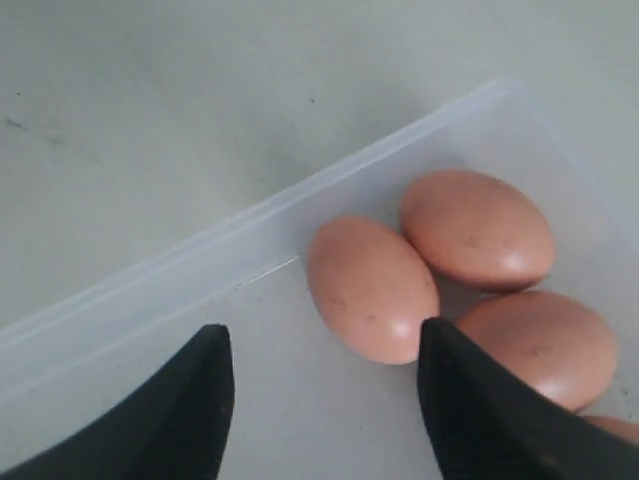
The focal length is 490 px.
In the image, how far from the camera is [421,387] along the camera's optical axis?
0.12m

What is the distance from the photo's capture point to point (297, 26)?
0.823ft

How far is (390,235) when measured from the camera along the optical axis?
0.18 meters

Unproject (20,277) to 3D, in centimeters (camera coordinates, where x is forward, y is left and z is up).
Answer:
(22.6, 13.5, -2.6)

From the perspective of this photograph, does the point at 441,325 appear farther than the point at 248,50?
No

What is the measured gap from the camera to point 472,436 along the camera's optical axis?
8.5 centimetres

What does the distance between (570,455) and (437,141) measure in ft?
0.57

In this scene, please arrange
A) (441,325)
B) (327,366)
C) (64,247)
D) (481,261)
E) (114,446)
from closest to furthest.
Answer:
(114,446), (441,325), (481,261), (327,366), (64,247)

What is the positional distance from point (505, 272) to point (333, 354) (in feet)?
0.25

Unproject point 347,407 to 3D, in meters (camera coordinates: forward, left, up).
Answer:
(0.196, -0.012, -0.074)

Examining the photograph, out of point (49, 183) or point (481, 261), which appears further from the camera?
point (49, 183)

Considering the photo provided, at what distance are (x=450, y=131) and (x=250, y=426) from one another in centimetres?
15.3

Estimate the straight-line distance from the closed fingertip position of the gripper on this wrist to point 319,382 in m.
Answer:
0.09

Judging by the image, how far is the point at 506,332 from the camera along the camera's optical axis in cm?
15.7

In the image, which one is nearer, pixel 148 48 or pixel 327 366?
pixel 327 366

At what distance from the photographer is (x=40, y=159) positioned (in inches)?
9.57

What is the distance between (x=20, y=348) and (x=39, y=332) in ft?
0.03

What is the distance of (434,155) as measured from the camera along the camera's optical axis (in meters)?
0.22

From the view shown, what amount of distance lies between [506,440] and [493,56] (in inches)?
8.07

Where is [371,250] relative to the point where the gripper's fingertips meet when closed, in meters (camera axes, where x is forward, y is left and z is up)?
(0.050, -0.017, 0.023)

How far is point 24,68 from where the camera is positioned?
26.0 centimetres

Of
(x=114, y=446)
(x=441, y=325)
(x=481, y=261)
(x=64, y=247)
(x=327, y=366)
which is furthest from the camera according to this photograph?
(x=64, y=247)

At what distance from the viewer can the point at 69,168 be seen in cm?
24.0

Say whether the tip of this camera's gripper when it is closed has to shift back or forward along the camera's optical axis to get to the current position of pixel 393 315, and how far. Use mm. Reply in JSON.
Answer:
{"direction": "forward", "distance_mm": 43}

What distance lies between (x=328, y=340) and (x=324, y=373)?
13mm

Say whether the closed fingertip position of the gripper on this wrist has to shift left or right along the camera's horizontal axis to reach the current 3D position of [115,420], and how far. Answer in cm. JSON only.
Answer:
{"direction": "left", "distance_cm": 3.3}

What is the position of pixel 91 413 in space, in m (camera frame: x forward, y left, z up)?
(0.205, 0.094, -0.080)
